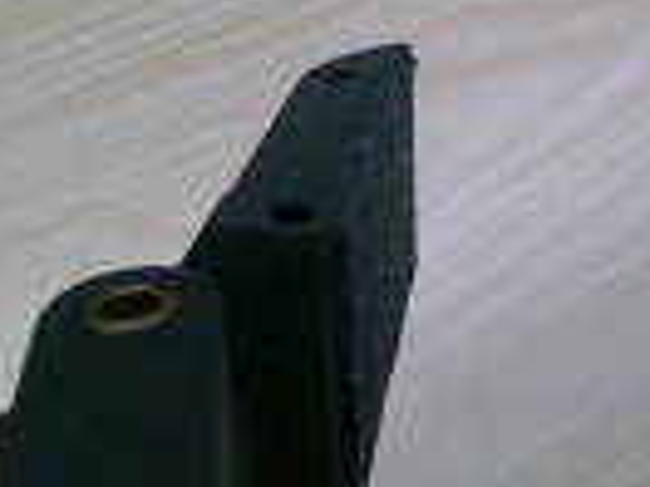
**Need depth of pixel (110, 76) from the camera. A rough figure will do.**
0.25 meters

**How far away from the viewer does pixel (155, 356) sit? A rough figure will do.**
0.07 meters

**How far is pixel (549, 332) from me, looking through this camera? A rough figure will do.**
0.21 meters

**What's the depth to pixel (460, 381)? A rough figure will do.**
0.21 meters

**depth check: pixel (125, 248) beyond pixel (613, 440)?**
yes

